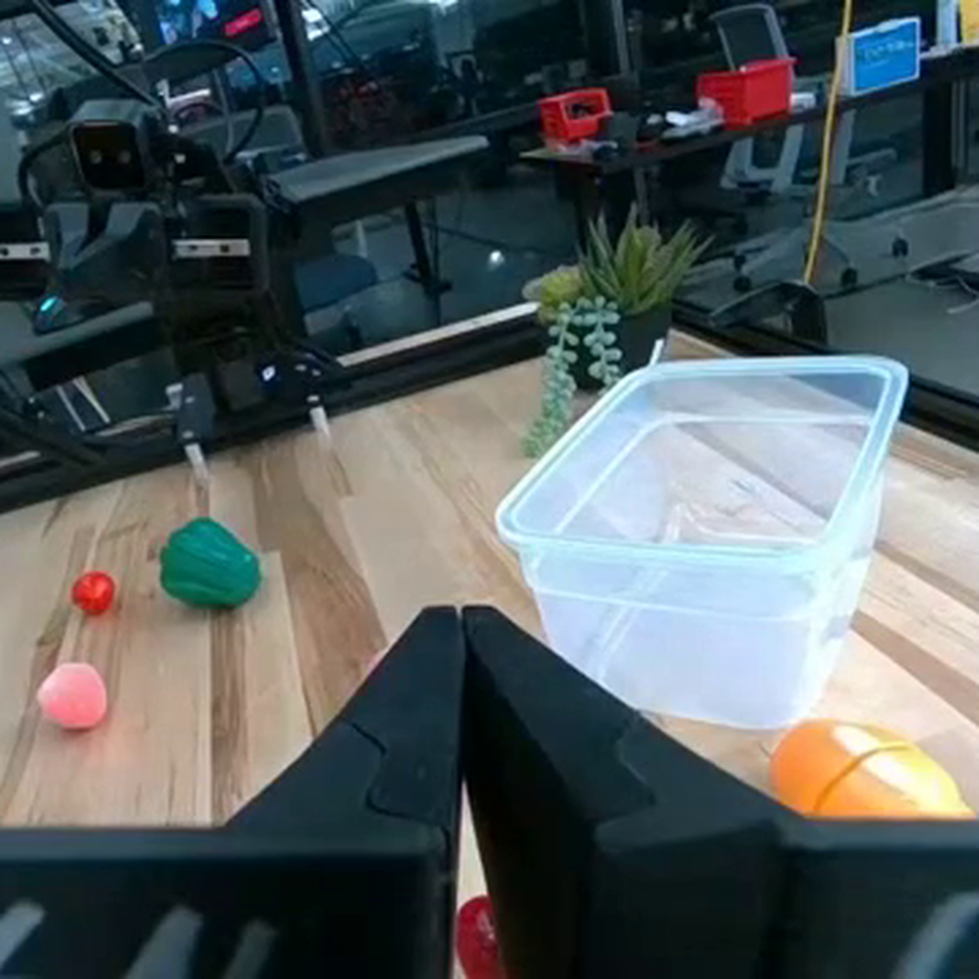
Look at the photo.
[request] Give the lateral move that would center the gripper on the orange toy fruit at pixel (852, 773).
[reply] right by 12.3 cm
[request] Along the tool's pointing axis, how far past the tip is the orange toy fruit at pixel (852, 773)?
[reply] 11.2 cm
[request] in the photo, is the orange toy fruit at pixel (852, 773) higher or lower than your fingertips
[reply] lower
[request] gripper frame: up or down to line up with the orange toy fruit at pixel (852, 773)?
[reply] down
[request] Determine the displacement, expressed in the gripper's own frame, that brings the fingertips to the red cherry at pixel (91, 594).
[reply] left by 18.2 cm, down by 18.1 cm, forward by 36.4 cm
